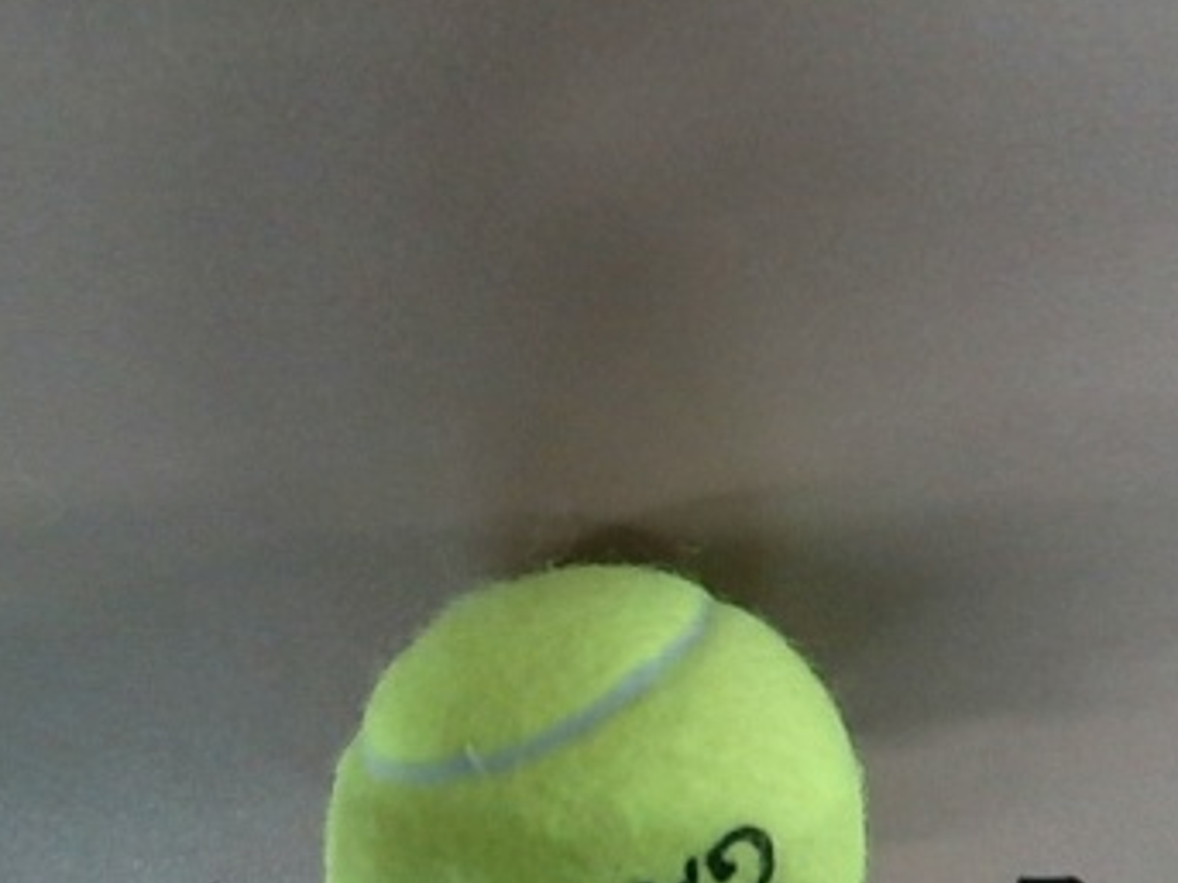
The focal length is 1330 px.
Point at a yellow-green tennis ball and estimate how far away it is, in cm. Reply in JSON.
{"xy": [592, 864], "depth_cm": 13.4}
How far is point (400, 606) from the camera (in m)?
0.19
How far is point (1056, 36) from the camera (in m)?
0.15
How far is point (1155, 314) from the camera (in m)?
0.16
